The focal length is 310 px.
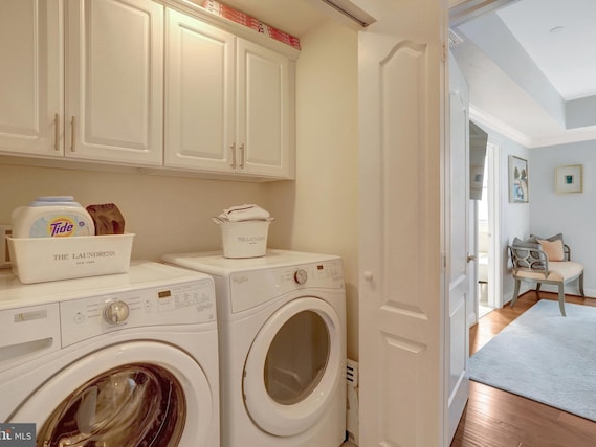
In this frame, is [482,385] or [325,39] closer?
[325,39]

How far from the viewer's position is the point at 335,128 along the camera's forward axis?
5.75 ft

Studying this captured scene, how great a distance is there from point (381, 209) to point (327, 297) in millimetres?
489

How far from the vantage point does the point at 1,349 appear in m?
0.75

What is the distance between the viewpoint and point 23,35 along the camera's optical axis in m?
1.11

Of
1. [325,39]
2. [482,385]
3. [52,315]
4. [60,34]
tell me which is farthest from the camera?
[482,385]

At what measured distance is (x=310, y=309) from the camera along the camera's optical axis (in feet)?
4.65

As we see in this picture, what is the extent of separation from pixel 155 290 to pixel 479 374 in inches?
93.7

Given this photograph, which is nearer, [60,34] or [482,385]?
[60,34]

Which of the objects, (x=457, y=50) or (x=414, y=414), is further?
(x=457, y=50)

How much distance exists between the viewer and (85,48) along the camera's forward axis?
4.08 ft

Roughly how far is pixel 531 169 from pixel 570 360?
3.29 m

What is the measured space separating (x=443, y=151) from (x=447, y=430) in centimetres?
109

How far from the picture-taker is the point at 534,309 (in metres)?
3.75

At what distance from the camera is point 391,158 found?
4.37ft

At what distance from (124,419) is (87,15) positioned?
59.7 inches

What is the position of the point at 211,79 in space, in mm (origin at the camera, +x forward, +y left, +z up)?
(1610, 446, 742)

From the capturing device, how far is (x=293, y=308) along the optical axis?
4.43ft

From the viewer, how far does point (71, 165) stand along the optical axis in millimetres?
1428

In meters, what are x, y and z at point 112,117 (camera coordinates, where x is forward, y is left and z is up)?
(1.32, 0.78, 0.44)

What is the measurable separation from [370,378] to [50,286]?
1286 millimetres

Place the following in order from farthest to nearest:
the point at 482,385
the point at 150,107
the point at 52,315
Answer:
the point at 482,385, the point at 150,107, the point at 52,315

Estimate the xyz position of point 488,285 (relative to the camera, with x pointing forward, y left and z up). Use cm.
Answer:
(391, -238, -77)
